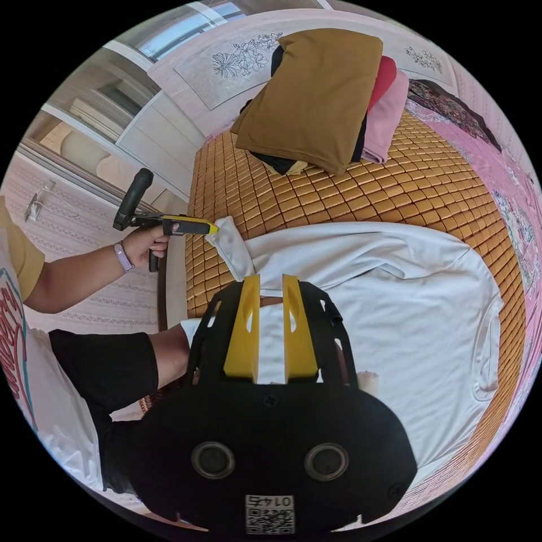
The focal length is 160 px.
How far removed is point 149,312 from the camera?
0.977 metres

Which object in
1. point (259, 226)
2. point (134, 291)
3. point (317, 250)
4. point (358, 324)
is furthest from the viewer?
point (134, 291)

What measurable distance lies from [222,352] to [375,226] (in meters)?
0.249

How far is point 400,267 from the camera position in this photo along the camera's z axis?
17.4cm

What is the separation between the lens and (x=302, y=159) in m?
0.233

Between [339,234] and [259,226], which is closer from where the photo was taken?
[339,234]

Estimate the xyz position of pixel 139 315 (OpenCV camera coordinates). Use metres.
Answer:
(-0.955, 0.291, 0.885)

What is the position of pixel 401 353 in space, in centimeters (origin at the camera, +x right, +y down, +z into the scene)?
(17.4, 10.4, 15.5)

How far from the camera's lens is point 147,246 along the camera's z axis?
0.731 feet

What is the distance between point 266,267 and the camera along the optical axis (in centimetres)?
26.0

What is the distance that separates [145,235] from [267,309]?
0.242 m

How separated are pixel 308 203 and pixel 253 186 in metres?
0.143

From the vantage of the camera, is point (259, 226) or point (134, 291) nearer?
point (259, 226)

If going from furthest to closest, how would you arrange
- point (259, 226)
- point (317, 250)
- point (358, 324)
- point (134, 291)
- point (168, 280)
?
point (168, 280) > point (134, 291) > point (259, 226) > point (317, 250) > point (358, 324)

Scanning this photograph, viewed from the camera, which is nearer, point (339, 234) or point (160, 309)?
point (339, 234)

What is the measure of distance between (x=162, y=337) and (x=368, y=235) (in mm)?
476

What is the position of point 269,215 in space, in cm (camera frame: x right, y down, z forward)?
(-0.5, -11.1, 28.3)

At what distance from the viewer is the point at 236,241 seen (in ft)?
0.965

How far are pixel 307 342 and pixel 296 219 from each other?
0.230 metres

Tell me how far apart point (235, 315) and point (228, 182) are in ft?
1.310

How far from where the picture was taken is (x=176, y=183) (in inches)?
36.22

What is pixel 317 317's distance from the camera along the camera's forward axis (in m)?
0.081

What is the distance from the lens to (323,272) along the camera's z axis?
0.222 m
